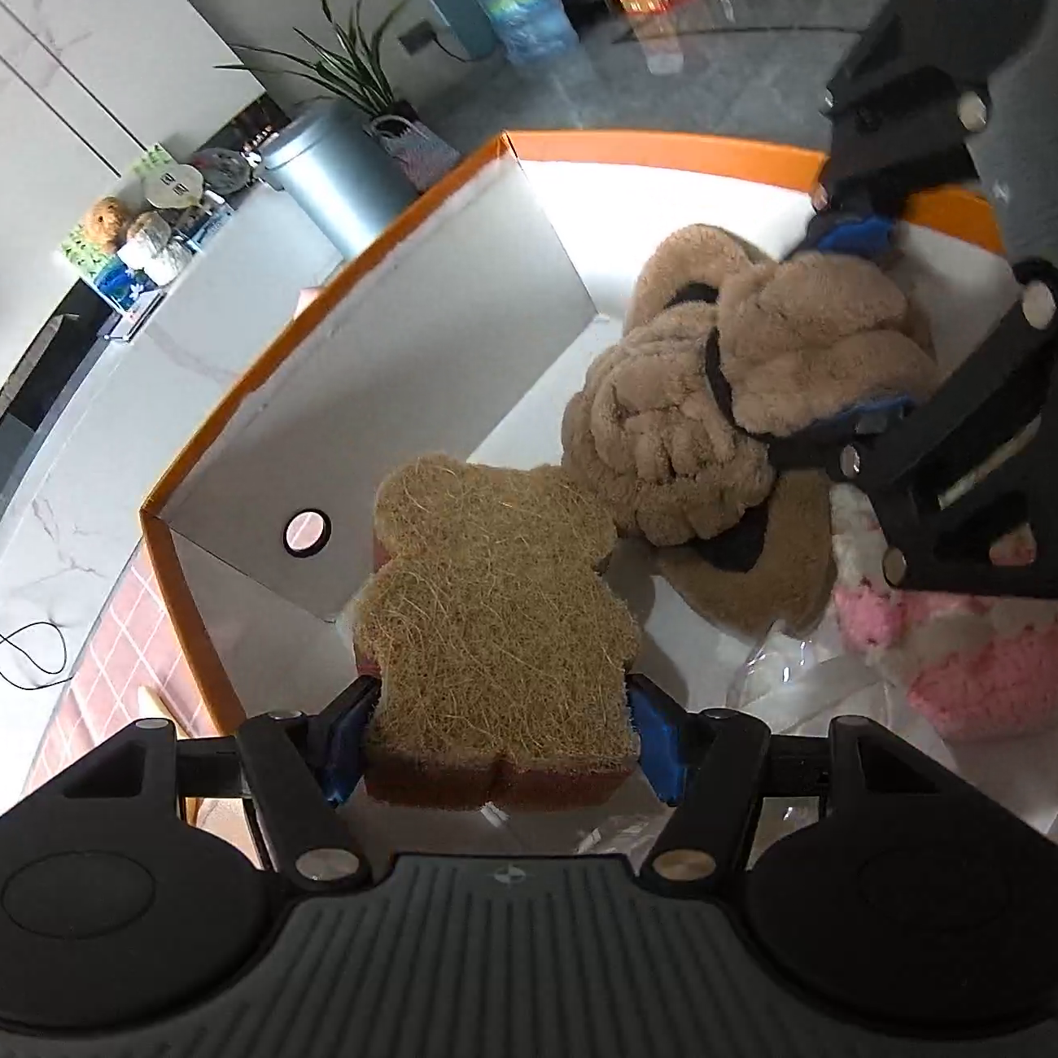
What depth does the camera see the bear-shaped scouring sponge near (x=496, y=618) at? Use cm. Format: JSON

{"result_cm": 13.4}

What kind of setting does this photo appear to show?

It appears to be an indoor room in a home, with a pale marble-patterned surface and a potted plant in the background.

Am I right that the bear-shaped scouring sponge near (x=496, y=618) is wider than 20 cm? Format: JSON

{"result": false}

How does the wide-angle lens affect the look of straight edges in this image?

It makes some straight edges look curved, giving the picture a fisheye-like distortion.

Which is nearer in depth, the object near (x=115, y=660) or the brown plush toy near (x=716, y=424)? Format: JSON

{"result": "brown plush toy"}

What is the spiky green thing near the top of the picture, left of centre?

It is a plant with long, narrow leaves.

